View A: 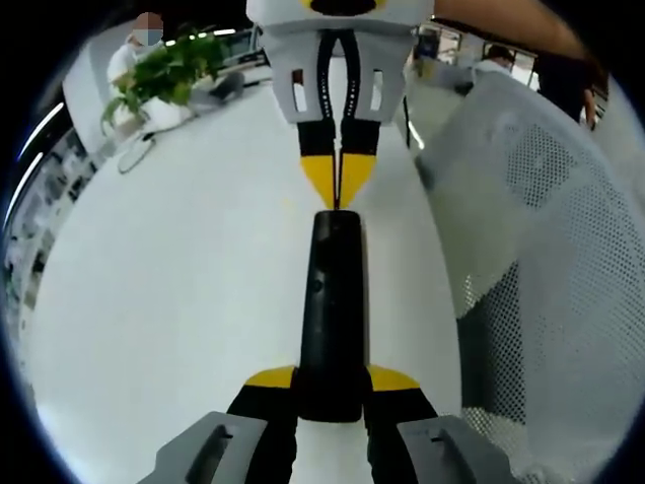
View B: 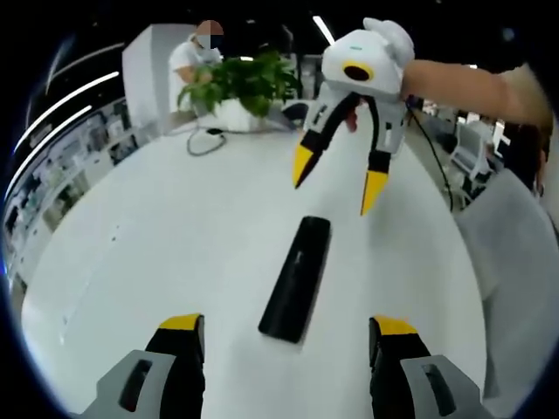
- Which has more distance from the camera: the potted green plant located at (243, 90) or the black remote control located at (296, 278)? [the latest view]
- It's the potted green plant.
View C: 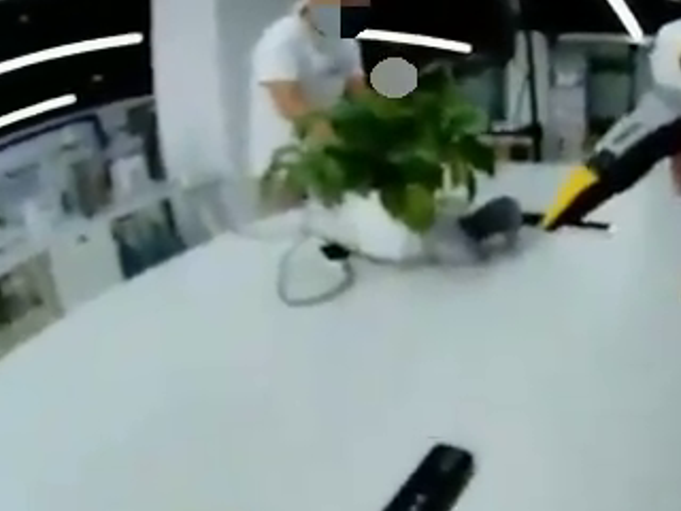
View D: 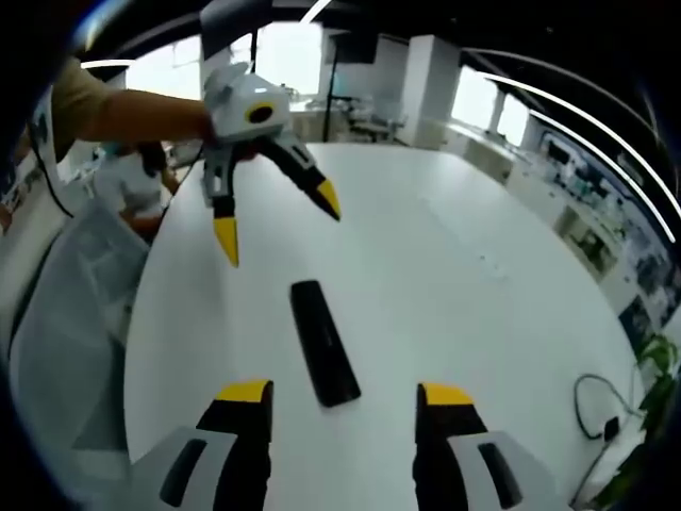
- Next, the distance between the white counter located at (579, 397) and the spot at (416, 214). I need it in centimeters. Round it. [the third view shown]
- Straight line: 41 centimetres.
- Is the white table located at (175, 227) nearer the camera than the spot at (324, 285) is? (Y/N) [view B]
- N.
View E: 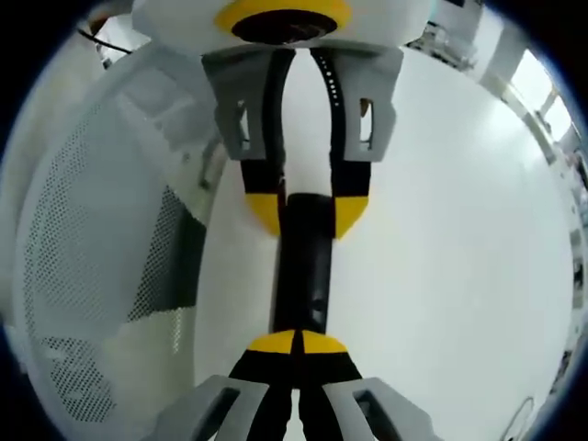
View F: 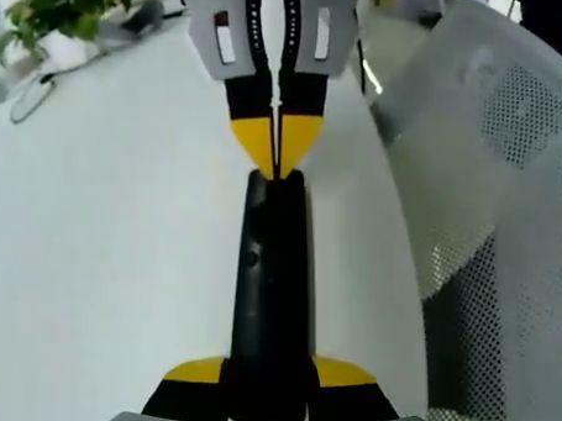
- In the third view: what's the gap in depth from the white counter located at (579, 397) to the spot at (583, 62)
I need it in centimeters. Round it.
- By about 340 centimetres.
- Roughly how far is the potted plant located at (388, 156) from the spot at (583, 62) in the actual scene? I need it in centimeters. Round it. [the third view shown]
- Roughly 422 centimetres in a straight line.
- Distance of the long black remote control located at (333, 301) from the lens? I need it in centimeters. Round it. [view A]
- 13 centimetres from the camera.
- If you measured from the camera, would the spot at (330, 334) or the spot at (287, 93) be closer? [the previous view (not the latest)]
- The spot at (330, 334) is closer to the camera.
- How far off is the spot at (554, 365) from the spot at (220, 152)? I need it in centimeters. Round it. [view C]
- It's about 260 centimetres.
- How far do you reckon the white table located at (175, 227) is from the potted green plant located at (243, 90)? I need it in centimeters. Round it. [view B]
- ~42 centimetres
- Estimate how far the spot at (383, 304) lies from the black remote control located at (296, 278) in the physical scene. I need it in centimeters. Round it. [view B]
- Looks like 10 centimetres.
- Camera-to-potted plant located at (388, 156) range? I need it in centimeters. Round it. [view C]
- Approximately 68 centimetres.
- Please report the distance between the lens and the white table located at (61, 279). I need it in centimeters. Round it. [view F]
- 14 centimetres from the camera.
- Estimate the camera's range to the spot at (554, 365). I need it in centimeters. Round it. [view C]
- Looks like 41 centimetres.
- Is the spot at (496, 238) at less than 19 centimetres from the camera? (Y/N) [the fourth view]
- N.
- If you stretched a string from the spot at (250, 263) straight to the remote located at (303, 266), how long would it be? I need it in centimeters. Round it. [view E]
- Around 5 centimetres, point to point.
